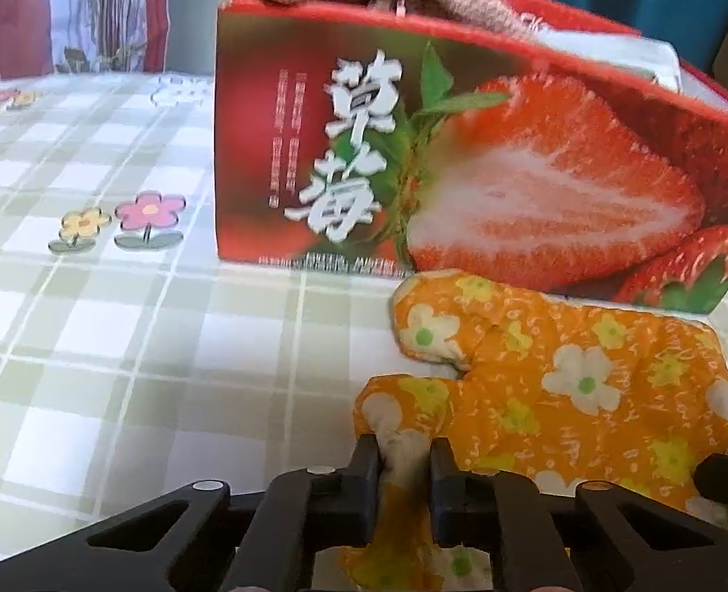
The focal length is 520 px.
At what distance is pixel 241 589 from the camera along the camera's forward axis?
2.35 inches

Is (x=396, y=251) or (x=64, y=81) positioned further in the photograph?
(x=64, y=81)

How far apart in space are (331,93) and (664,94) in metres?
0.14

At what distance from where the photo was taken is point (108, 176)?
295mm

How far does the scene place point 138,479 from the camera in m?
0.16

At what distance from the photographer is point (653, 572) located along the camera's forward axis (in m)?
0.06

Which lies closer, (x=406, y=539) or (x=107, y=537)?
(x=107, y=537)

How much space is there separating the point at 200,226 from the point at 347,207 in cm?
9.1

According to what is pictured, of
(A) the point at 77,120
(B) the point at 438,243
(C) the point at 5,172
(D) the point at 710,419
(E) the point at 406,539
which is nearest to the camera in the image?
(E) the point at 406,539

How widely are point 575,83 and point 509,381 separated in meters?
0.13

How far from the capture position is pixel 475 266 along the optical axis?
0.25 meters

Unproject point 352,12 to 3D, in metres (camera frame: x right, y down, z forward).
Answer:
(-0.006, -0.105, 0.170)

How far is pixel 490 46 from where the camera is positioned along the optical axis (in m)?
0.18

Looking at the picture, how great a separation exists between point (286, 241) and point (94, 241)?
10.8cm

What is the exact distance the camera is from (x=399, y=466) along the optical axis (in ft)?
0.43

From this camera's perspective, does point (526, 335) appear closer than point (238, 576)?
No

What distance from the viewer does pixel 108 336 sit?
0.677 feet

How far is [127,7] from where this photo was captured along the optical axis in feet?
2.32

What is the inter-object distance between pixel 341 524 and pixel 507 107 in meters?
0.17

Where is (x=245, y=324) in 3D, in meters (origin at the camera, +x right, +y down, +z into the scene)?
(-0.052, 0.012, 0.224)

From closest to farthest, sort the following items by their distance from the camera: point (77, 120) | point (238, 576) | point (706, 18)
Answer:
point (238, 576)
point (77, 120)
point (706, 18)

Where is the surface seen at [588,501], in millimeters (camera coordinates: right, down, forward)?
(40, 37, 82)

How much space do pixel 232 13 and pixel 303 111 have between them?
50 mm
